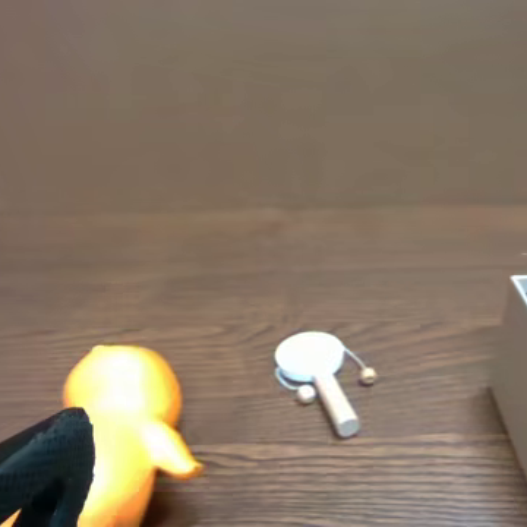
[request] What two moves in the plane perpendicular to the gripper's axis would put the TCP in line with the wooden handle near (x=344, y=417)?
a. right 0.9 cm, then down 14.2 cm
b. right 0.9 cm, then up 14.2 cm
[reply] a
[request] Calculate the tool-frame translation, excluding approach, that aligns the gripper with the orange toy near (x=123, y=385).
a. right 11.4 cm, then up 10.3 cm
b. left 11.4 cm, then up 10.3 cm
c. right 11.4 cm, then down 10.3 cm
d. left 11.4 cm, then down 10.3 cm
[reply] d
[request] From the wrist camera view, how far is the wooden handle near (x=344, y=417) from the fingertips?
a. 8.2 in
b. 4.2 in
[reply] a
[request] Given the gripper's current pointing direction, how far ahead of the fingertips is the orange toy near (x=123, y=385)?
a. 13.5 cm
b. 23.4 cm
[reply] a
